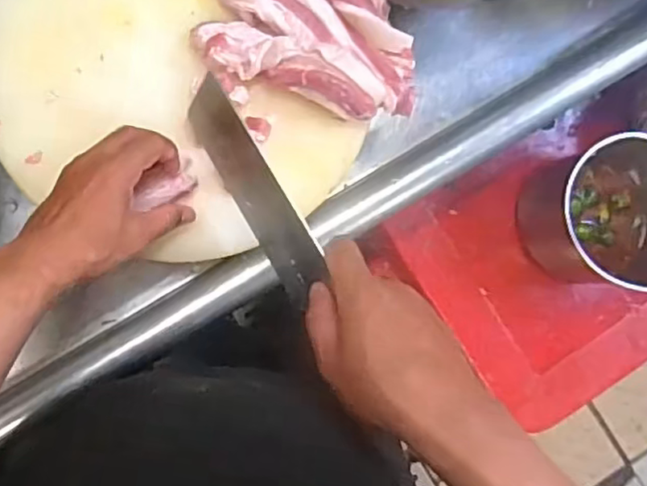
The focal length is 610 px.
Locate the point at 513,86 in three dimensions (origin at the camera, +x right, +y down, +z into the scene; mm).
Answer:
(194, -168, 687)

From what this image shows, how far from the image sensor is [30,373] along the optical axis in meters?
0.555

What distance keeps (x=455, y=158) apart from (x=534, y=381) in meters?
0.442

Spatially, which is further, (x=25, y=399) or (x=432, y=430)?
(x=25, y=399)

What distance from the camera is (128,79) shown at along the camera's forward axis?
0.529 metres

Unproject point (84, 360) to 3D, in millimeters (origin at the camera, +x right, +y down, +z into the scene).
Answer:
(-226, 112, 559)

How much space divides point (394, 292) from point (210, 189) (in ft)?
0.633

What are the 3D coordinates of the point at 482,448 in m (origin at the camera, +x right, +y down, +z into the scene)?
(0.082, 0.110, 0.372)

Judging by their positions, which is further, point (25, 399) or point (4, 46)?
point (25, 399)

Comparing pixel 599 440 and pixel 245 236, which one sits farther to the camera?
pixel 599 440

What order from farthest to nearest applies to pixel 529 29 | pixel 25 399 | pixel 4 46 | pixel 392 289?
1. pixel 529 29
2. pixel 25 399
3. pixel 4 46
4. pixel 392 289

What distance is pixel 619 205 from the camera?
0.964m

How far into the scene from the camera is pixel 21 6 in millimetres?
482

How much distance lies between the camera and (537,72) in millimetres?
694

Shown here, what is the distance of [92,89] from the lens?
1.693 feet

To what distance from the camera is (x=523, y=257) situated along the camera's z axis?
3.089 feet

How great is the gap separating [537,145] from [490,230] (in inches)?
5.58

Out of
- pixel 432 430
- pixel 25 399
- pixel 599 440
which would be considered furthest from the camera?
pixel 599 440

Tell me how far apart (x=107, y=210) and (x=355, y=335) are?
19.2cm

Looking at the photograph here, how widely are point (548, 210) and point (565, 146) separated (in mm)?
101

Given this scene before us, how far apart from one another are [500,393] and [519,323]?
0.101 m

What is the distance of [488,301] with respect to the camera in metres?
0.935

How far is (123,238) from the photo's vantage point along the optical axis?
1.446 ft
